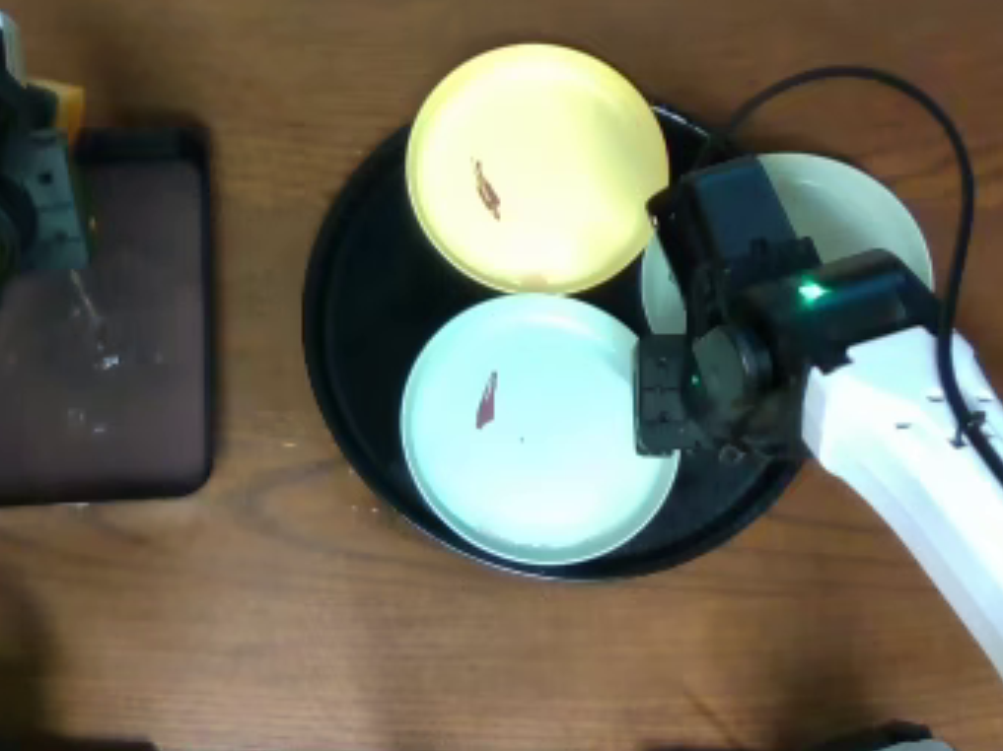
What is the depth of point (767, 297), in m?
0.58
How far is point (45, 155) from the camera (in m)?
0.66
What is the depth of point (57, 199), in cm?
66.6
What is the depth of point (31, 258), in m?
0.68
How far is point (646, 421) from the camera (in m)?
0.75
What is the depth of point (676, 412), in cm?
75.0
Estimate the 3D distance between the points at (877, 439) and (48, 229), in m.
0.39
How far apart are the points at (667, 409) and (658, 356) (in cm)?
3.0
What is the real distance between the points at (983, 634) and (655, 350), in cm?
28.7
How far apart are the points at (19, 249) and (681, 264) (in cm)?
32.5
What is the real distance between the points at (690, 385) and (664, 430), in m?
0.04
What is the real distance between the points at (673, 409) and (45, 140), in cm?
37.0
